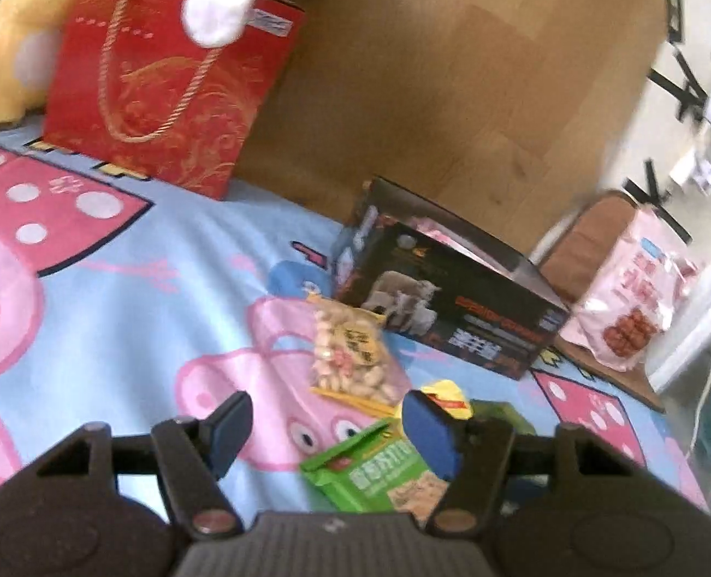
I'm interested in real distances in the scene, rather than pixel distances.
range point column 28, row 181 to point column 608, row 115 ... 0.620 metres
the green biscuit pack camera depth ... 0.180 metres
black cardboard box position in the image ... column 454, row 296
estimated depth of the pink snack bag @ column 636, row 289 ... 0.463 metres
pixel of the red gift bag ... column 165, row 89
